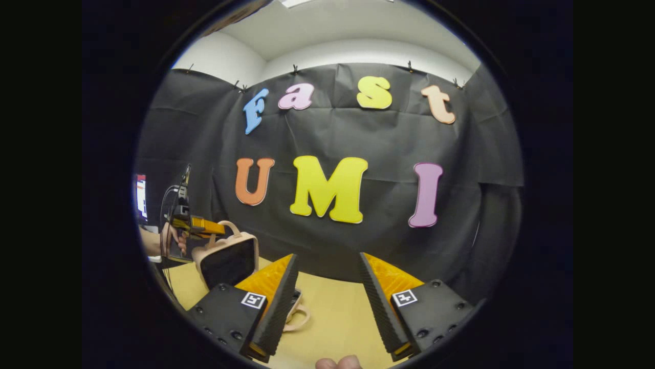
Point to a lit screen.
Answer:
(140, 197)

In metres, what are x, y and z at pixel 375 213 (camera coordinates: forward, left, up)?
(0.733, -0.237, -0.066)

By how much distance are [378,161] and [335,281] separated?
29.21 inches

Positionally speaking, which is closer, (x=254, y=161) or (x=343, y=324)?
(x=343, y=324)

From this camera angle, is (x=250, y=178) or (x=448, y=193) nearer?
(x=448, y=193)

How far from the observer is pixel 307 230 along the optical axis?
86.1 cm

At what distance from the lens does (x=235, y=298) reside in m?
0.068

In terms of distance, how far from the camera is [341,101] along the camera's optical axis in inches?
30.46

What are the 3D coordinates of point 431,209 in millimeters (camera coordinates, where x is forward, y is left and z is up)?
(650, -487, -46)

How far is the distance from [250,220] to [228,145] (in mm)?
699

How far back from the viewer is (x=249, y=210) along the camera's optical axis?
3.420 ft

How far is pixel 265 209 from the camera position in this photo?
979 mm

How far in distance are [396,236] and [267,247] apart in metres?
0.751

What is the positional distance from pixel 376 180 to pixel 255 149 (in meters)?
0.810

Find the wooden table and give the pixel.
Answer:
(332, 307)

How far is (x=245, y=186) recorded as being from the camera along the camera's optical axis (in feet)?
3.386

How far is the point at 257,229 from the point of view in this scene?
3.311 ft

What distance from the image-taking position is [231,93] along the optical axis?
3.423ft

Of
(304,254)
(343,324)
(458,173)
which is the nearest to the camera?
(343,324)
